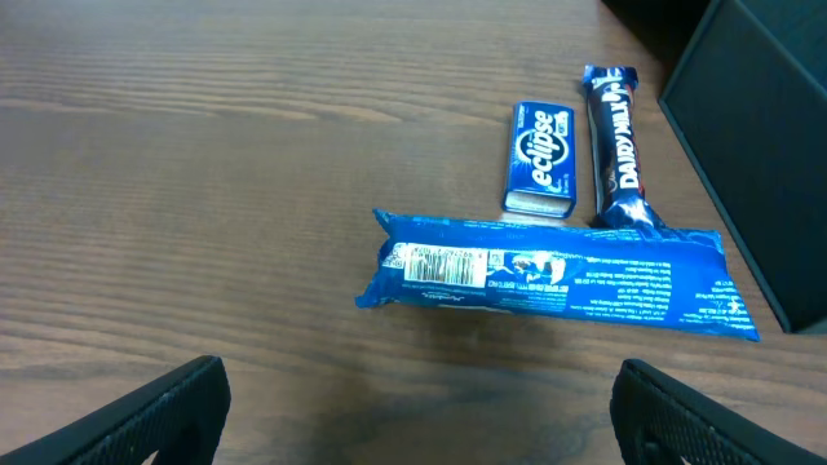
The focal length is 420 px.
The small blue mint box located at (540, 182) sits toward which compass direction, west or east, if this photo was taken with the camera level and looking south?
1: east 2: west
2
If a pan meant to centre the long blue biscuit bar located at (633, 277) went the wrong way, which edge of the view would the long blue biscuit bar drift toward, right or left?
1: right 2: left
1
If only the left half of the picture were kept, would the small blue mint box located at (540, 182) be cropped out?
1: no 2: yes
2
